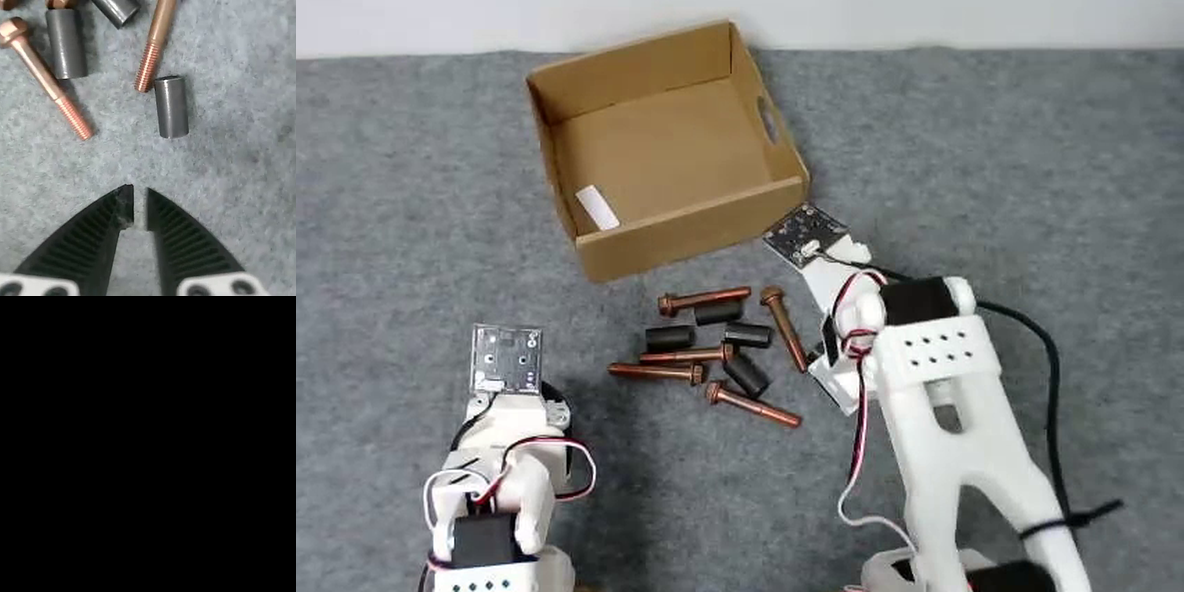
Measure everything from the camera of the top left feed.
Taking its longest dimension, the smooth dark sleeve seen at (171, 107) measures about four centimetres.
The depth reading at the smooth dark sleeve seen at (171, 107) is sixteen centimetres.
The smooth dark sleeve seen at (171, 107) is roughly two centimetres across.
